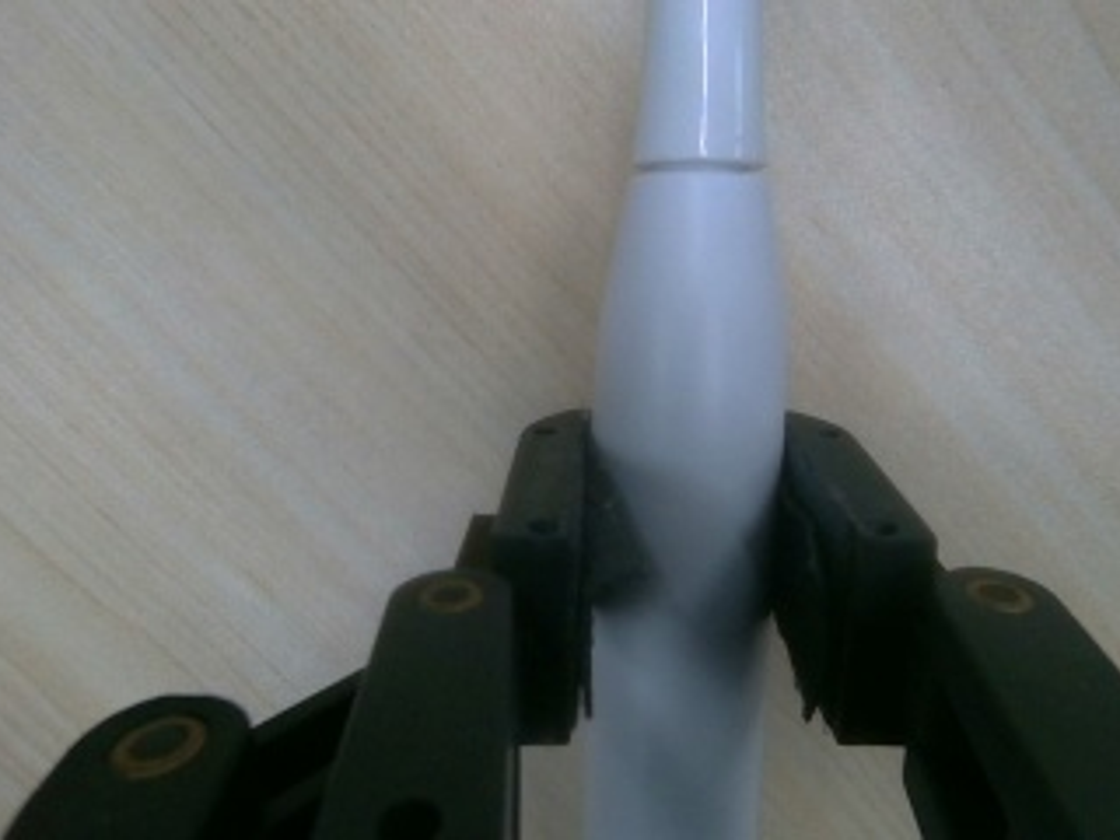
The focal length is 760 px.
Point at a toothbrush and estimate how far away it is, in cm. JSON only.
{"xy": [694, 341], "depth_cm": 8.4}
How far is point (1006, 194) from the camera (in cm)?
10.8
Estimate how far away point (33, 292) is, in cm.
11.6
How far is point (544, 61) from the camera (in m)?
0.106
